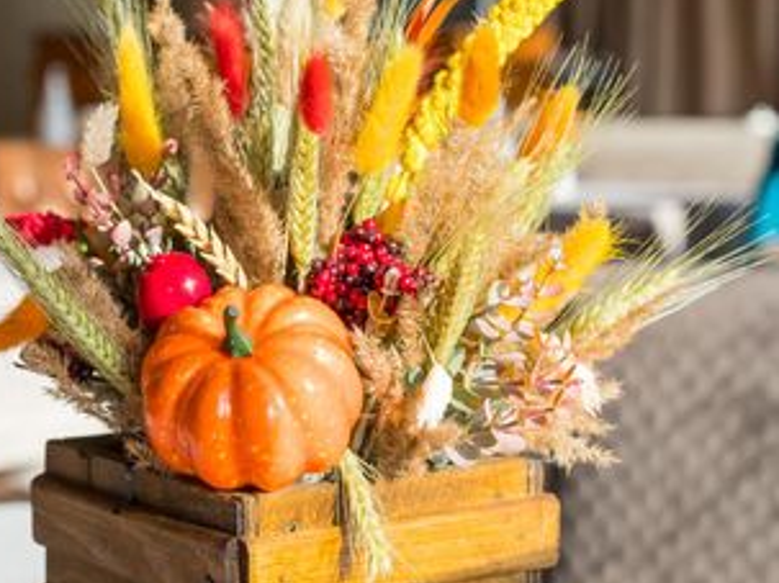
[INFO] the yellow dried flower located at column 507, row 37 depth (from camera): 42.5 in
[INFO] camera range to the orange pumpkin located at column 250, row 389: 40.9 in
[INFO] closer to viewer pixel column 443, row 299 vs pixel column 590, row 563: pixel column 443, row 299
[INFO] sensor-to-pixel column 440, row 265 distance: 42.4 in
